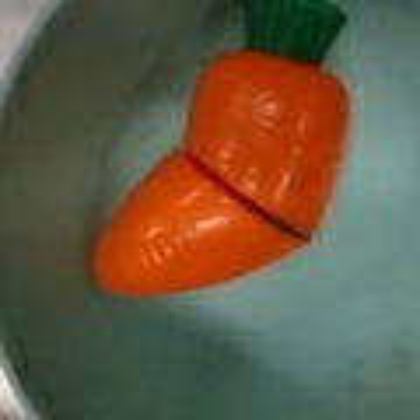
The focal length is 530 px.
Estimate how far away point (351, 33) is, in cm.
12.3
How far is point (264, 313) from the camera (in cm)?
14.8
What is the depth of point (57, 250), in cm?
11.8
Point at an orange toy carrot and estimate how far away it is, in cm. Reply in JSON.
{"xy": [253, 176], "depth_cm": 10.4}
